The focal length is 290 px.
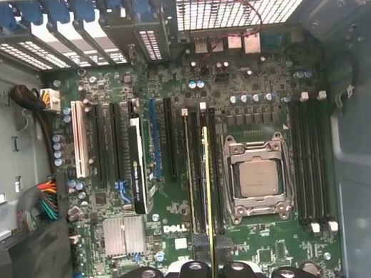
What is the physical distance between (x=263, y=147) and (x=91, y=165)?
199 millimetres

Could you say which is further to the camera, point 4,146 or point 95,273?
point 95,273

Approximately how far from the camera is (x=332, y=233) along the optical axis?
0.326 meters

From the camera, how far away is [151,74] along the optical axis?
1.082ft

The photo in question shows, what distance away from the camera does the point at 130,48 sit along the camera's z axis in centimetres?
26.1

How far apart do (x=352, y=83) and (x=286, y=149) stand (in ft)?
0.317

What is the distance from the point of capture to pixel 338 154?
0.318 metres

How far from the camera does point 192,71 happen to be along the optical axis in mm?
327

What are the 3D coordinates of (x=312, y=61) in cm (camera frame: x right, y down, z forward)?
(14.9, -9.2, 32.7)

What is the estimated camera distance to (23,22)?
22.1 cm

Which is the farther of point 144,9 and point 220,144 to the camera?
point 220,144

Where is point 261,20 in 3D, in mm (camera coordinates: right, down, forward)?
(75, -117, 277)

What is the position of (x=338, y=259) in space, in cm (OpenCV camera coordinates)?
(17.9, 14.1, 32.5)

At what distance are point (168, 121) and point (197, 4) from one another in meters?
0.133

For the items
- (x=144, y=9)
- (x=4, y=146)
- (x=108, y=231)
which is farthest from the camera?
(x=108, y=231)

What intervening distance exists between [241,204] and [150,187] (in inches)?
4.42

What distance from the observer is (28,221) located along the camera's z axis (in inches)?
10.21

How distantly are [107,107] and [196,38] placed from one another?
4.97 inches

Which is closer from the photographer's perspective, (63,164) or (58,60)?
(58,60)

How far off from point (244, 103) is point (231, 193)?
0.346 ft

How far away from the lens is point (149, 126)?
29.0cm

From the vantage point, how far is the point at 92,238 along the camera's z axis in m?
0.329

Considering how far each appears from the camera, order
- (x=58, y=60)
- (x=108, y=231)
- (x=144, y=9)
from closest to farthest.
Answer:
(x=144, y=9) → (x=58, y=60) → (x=108, y=231)
